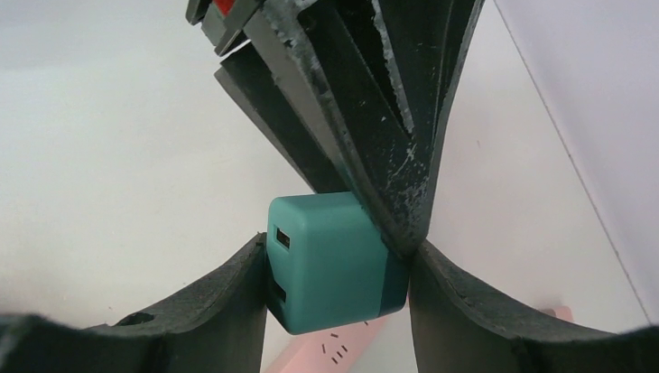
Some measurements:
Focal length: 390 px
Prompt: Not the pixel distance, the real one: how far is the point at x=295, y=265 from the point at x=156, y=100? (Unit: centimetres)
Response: about 29.2 cm

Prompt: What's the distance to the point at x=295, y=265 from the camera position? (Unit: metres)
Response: about 0.116 m

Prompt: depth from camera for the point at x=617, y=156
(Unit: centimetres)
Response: about 55.5 cm

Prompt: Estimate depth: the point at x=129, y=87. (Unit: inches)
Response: about 13.6 in

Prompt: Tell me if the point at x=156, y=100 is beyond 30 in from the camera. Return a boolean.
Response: false

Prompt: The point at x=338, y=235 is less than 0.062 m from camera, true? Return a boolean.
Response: false

